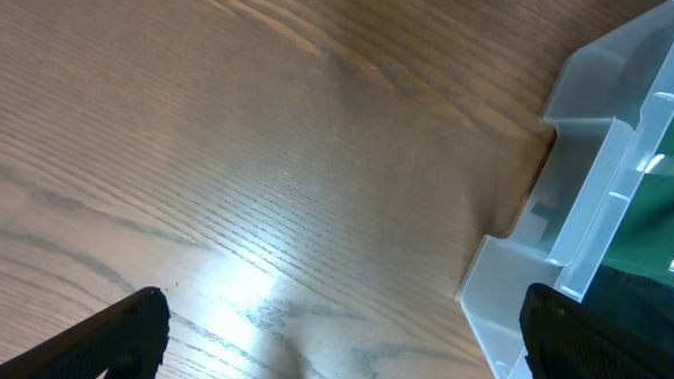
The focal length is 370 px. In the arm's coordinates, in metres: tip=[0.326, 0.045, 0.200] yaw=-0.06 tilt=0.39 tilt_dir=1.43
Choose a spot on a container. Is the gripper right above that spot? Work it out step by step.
Container: at (625, 77)
Where the gripper would land: (327, 197)
Gap right in the picture ≈ 0.189 m
Gap up in the picture ≈ 0.087 m
Picture right, in the arm's axes = (cos(yaw), sin(yaw)) = (cos(-0.06), sin(-0.06)) = (0.998, -0.060)
Picture up, in the arm's axes = (-sin(yaw), cos(yaw)) = (0.060, 0.998)
Move = gap right * picture right + gap up * picture up = 0.189 * (0.998, -0.060) + 0.087 * (0.060, 0.998) = (0.194, 0.075) m
New position = tip + move = (0.326, 0.045) + (0.194, 0.075) = (0.520, 0.120) m
Distance to move = sqrt(0.194^2 + 0.075^2) = 0.208 m
Lined up (within 0.02 m)? 0.208 >= 0.02, so no
